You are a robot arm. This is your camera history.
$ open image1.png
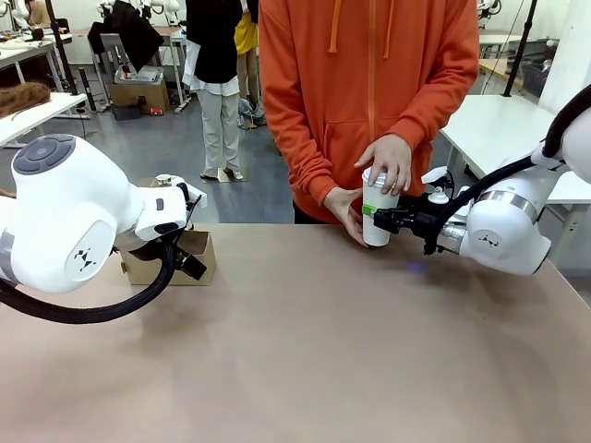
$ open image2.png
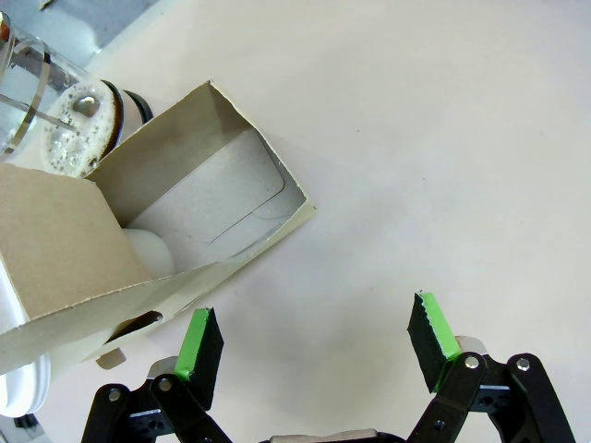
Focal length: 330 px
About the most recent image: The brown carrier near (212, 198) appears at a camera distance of 253mm.
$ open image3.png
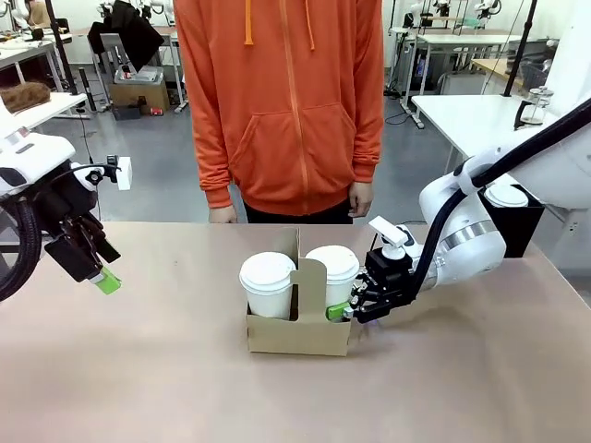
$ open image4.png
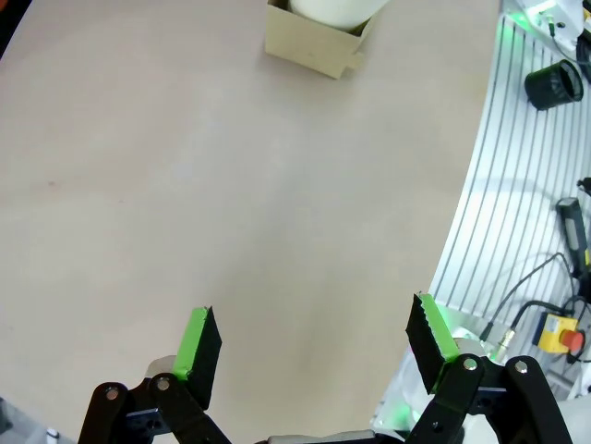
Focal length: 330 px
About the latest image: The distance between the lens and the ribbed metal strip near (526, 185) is 521mm.
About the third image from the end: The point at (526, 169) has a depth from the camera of 217mm.
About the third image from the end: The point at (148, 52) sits 274mm from the camera.
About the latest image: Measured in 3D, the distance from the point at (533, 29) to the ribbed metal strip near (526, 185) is 349mm.
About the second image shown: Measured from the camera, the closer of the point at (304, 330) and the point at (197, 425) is the point at (197, 425).
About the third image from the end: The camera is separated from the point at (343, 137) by 241mm.
